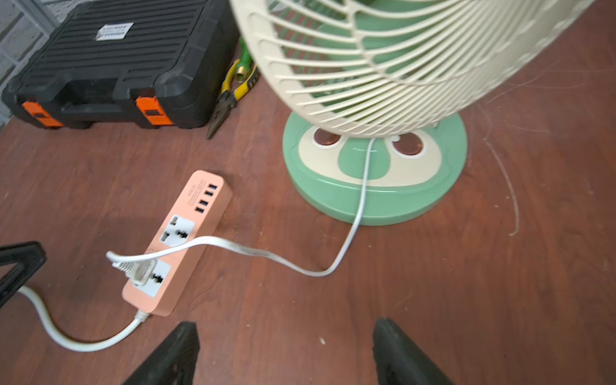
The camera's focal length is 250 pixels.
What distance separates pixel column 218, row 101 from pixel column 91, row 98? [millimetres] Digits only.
211
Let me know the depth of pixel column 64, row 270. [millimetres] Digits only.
312
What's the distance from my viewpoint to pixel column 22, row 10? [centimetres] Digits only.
50.7
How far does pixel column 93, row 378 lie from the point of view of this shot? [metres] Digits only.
0.251
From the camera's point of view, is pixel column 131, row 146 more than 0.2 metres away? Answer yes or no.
yes
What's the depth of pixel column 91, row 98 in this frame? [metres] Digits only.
0.384
